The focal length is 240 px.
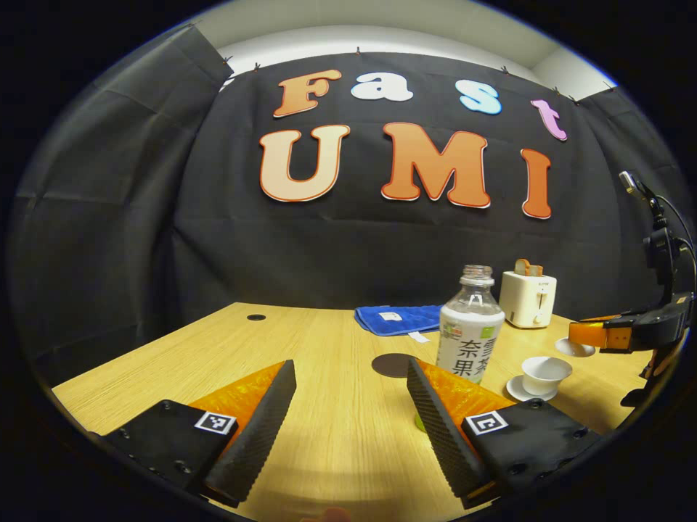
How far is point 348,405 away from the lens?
0.817 feet

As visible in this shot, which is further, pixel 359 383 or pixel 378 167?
pixel 378 167

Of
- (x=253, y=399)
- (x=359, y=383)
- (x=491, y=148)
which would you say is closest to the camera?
(x=253, y=399)

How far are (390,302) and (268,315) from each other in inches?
14.88

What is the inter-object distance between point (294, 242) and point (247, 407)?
654 mm

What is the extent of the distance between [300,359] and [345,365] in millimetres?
83

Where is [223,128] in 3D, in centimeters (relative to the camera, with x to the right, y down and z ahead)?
(-49.0, -59.5, 67.6)

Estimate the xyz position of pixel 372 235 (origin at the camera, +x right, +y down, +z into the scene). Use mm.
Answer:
(71, -88, 692)

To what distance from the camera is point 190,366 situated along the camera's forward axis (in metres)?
0.29

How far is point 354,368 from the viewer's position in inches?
14.07

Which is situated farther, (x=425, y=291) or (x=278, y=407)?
(x=425, y=291)

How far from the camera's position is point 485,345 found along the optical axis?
161 millimetres

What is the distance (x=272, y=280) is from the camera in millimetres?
723

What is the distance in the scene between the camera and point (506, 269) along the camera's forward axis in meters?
0.69

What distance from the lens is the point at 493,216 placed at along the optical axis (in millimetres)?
672

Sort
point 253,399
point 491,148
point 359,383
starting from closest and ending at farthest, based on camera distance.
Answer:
point 253,399, point 359,383, point 491,148

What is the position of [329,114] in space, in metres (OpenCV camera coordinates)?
(-0.070, -0.589, 0.669)

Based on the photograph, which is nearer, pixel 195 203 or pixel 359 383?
pixel 359 383

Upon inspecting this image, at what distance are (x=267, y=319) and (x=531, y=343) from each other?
69.9cm

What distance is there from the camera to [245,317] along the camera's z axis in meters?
0.61

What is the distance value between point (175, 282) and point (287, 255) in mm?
471

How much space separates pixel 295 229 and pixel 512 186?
787mm

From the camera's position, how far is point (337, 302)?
2.363 ft
